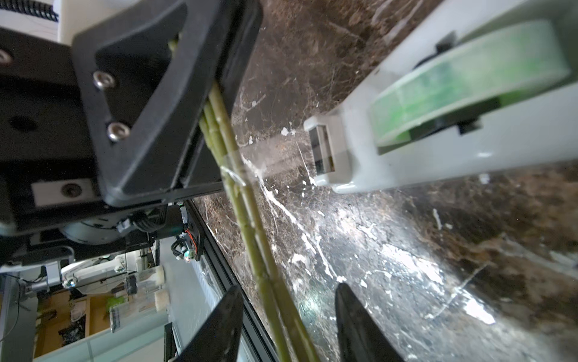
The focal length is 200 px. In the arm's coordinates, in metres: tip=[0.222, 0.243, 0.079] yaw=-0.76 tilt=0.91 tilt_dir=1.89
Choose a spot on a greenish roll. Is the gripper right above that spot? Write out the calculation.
Greenish roll: at (510, 63)
Where the gripper would land: (365, 252)
Offset right in the picture ≈ 0.064 m
Offset up in the picture ≈ 0.082 m
Picture right, in the arm's axes = (cos(yaw), sin(yaw)) = (cos(-0.76), sin(-0.76)) = (0.725, -0.689)
Picture up, in the arm's axes = (-sin(yaw), cos(yaw)) = (0.689, 0.725)
Move = offset right × picture right + offset up × picture up = 0.064 × (0.725, -0.689) + 0.082 × (0.689, 0.725) = (0.103, 0.015) m
Target = tip + move = (0.222, 0.243) + (0.103, 0.015) = (0.325, 0.258) m
Length of the move = √(0.103² + 0.015²) = 0.104 m
Lined up (within 0.02 m)? 0.104 ≥ 0.02, so no
